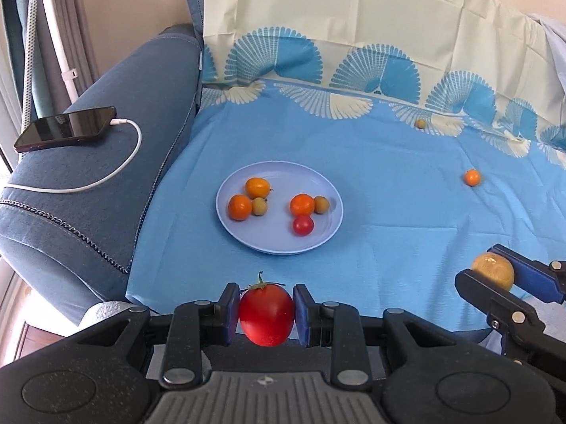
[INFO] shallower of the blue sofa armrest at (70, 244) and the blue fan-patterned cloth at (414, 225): blue sofa armrest
